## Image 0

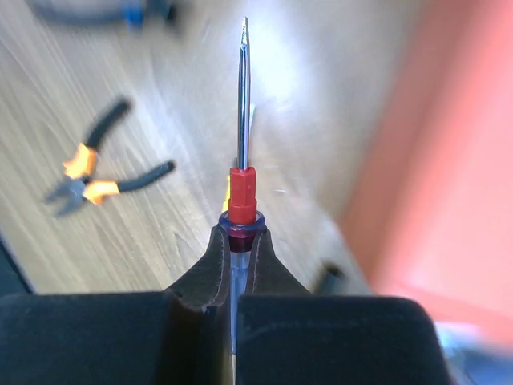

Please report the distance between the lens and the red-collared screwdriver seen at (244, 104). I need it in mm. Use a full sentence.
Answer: From the lens, the red-collared screwdriver seen at (244, 104) is about 134 mm away.
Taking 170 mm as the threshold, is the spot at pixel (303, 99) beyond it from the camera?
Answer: yes
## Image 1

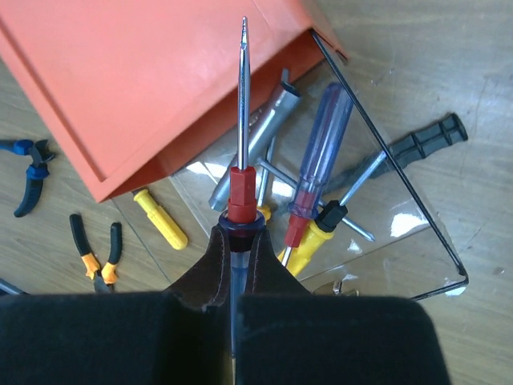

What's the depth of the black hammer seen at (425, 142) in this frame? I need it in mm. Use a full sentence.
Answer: Along the camera's viewing axis, the black hammer seen at (425, 142) is 244 mm out.
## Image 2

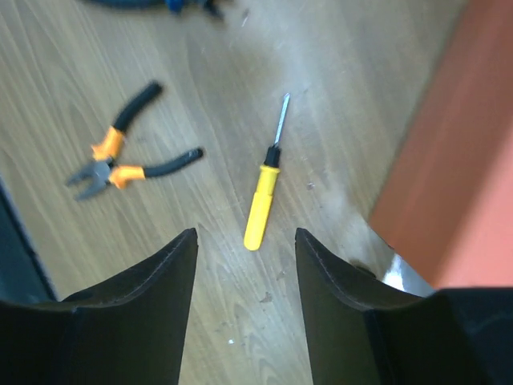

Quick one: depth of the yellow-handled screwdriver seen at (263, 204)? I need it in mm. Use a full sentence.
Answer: The yellow-handled screwdriver seen at (263, 204) is at a depth of 289 mm.
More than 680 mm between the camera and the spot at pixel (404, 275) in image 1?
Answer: no
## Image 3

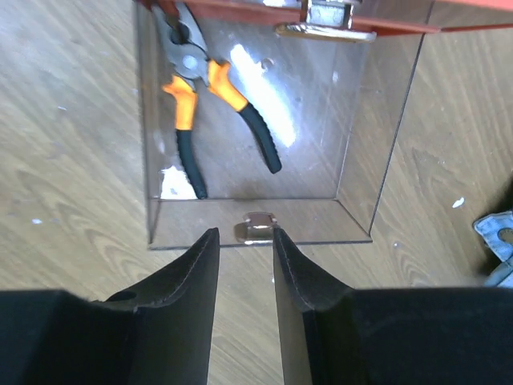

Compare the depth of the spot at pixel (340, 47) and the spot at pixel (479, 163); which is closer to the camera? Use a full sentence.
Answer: Between the spot at pixel (340, 47) and the spot at pixel (479, 163), the one more in the foreground is the spot at pixel (340, 47).
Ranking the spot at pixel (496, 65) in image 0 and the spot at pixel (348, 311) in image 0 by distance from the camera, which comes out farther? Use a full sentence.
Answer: Of the spot at pixel (496, 65) in image 0 and the spot at pixel (348, 311) in image 0, the camera is farther from the spot at pixel (496, 65) in image 0.
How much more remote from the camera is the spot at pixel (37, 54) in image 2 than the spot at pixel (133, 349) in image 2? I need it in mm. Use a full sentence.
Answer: The depth of the spot at pixel (37, 54) in image 2 exceeds that of the spot at pixel (133, 349) in image 2 by 237 mm.
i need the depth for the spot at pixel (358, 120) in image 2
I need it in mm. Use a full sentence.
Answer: The spot at pixel (358, 120) in image 2 has a depth from the camera of 285 mm.
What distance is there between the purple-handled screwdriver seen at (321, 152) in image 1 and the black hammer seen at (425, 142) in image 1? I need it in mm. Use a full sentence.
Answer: distance from the purple-handled screwdriver seen at (321, 152) in image 1 to the black hammer seen at (425, 142) in image 1 is roughly 111 mm
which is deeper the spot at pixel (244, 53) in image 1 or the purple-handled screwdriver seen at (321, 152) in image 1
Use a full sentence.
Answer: Comparing how far the spot at pixel (244, 53) in image 1 and the purple-handled screwdriver seen at (321, 152) in image 1 are from the camera, the farther is the purple-handled screwdriver seen at (321, 152) in image 1.
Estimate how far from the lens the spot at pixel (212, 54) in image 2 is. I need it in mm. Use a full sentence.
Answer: Measured from the camera, the spot at pixel (212, 54) in image 2 is 291 mm away.
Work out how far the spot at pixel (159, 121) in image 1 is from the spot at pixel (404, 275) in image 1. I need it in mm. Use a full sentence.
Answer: The segment joining the spot at pixel (159, 121) in image 1 and the spot at pixel (404, 275) in image 1 has a length of 251 mm.
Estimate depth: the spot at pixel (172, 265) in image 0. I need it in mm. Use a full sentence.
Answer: Seen from the camera, the spot at pixel (172, 265) in image 0 lies at a depth of 335 mm.
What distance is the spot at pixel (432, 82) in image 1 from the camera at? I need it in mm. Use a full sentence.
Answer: By my estimate, the spot at pixel (432, 82) in image 1 is 239 mm from the camera.
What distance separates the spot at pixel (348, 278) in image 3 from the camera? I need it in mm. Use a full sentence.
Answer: The depth of the spot at pixel (348, 278) in image 3 is 335 mm.
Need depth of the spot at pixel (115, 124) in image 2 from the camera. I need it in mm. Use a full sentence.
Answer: The spot at pixel (115, 124) in image 2 appears at a camera distance of 297 mm.
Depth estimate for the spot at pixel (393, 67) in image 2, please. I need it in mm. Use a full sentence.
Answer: Measured from the camera, the spot at pixel (393, 67) in image 2 is 276 mm away.
